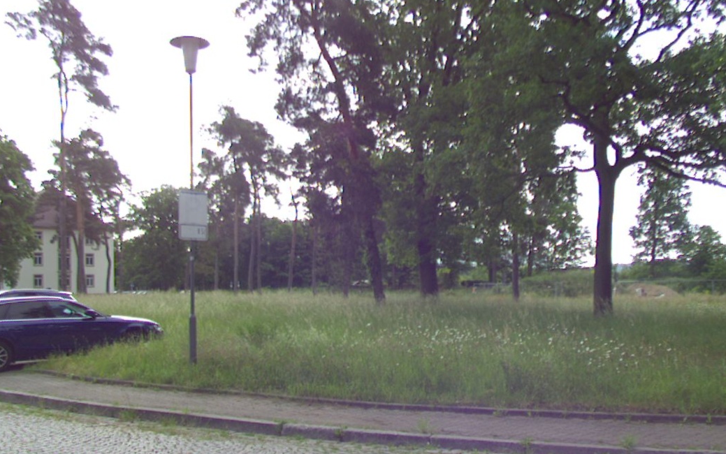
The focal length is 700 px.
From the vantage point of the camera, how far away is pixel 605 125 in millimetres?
23596

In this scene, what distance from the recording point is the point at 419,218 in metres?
38.2

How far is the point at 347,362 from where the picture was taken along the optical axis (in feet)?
32.6

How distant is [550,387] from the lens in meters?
8.60

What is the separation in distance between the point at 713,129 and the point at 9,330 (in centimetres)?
1689

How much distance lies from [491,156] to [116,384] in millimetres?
11670

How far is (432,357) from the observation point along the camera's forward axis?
10.8 meters

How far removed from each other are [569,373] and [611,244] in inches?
623

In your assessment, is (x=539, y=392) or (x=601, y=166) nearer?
(x=539, y=392)

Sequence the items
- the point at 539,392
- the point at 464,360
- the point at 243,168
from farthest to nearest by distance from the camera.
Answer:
the point at 243,168
the point at 464,360
the point at 539,392

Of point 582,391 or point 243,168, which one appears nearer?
point 582,391

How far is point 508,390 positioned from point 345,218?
2556 centimetres

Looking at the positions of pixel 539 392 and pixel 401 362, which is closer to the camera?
pixel 539 392

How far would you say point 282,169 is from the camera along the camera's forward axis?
73605 millimetres

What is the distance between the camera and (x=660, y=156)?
2395cm

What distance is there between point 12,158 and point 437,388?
78529 mm

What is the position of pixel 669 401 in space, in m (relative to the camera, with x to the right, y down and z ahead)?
(3.57, 1.98, 8.03)

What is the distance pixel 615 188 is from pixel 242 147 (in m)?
52.0

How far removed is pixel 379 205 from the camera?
35.8 meters

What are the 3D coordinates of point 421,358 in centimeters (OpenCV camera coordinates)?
(83, 181, 974)

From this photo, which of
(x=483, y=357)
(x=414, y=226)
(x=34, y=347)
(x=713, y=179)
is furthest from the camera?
(x=414, y=226)

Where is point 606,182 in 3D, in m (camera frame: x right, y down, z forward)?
(8.08, -1.41, 23.46)

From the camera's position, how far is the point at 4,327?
44.3 feet
